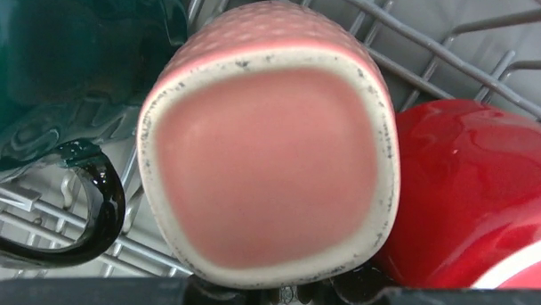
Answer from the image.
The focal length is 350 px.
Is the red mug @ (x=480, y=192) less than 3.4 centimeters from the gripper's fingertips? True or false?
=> false
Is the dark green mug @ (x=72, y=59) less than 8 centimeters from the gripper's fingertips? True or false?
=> false
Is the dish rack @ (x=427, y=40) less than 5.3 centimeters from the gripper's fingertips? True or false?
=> false
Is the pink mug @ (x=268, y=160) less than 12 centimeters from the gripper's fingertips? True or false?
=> true
